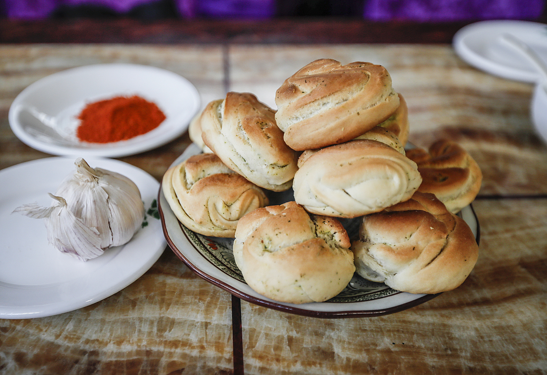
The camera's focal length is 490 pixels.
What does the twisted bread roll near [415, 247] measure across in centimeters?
6.7 cm or so.
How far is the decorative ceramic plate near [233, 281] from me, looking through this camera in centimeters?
26.3 cm or so.
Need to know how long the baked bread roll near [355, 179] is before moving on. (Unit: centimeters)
6.5 cm.
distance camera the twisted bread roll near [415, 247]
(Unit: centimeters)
Roughly 26.0 cm from the viewpoint.
